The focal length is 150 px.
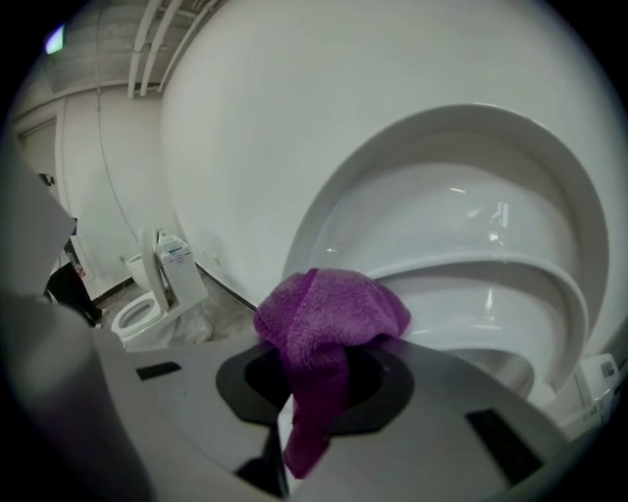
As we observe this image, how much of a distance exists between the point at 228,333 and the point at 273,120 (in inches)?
52.24

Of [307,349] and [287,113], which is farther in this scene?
[287,113]

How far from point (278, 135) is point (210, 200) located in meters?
0.72

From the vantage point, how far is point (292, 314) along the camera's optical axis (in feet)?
0.25

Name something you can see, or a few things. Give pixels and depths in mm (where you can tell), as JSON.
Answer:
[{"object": "bunched purple cloth", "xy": [329, 319], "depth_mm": 75}, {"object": "upturned toilet seat", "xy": [491, 275]}]

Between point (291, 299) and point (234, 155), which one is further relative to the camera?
point (234, 155)

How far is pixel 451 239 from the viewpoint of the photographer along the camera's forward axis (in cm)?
10.7

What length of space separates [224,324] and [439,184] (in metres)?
1.41

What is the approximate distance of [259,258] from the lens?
808mm

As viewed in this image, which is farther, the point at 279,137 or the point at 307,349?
the point at 279,137

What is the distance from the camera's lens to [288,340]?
68mm

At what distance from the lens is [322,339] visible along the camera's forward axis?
6.9cm

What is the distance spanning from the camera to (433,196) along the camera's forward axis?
10.8cm

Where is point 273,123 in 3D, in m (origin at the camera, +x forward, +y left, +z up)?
(0.446, 0.163, 0.479)

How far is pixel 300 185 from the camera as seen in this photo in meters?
0.51

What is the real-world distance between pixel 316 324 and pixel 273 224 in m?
0.63

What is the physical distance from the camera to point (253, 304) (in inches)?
43.79

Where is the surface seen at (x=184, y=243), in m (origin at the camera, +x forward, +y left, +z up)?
(0.651, 0.715, 0.036)
